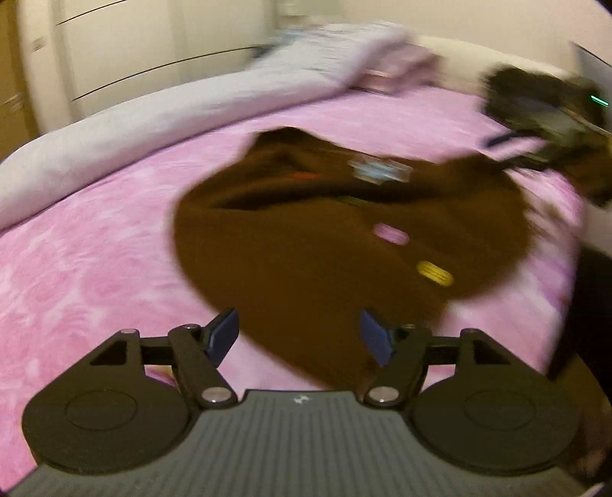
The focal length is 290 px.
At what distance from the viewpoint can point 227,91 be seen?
0.714 m

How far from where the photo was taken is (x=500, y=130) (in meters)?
0.614

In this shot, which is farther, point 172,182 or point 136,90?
point 136,90

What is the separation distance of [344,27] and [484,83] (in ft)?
2.176

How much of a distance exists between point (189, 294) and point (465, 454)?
0.247 metres

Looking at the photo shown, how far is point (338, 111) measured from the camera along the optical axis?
0.768 m

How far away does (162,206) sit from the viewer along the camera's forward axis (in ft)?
1.306

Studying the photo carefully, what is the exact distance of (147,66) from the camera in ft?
5.020

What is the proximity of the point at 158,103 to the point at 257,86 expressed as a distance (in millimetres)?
298

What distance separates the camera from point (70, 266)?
29.5 cm

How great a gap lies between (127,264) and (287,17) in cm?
235.2

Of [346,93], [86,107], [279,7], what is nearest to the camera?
[346,93]

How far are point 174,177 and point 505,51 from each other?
61.58 inches

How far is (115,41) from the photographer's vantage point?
1280 millimetres

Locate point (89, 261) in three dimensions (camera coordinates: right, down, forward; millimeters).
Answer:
(-283, 29, 302)

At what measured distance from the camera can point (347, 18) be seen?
1.490 m

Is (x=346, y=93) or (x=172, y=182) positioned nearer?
(x=172, y=182)

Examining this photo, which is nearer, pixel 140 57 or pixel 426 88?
pixel 426 88

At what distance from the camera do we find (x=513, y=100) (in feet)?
2.034

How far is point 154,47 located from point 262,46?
0.808m

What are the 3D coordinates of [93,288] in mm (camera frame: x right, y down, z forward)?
(-237, 55, 259)

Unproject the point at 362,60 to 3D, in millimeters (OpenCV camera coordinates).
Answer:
(234, -695, 928)

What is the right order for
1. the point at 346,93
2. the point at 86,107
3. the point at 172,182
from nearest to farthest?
the point at 172,182 → the point at 346,93 → the point at 86,107
